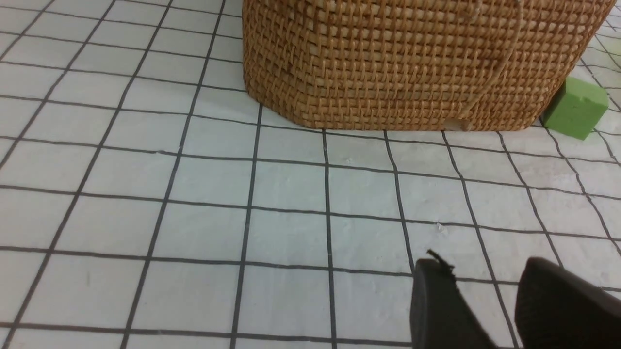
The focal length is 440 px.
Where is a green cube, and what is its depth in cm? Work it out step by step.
Pixel: (575, 106)
Edges: (560, 132), (592, 85)
Size in pixels = √((592 − 560)² + (132 − 85)²) = 57 px
Physical size ≈ 4.7 cm
Distance from the camera = focal length × physical size / size in pixels = 440 × 4.7 / 57 = 36.3 cm
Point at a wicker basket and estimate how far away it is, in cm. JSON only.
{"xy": [407, 62], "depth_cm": 30.6}
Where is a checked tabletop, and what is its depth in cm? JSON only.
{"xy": [204, 228], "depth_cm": 25.3}
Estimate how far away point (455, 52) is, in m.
0.305
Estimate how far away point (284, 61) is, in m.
0.310
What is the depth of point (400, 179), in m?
0.310
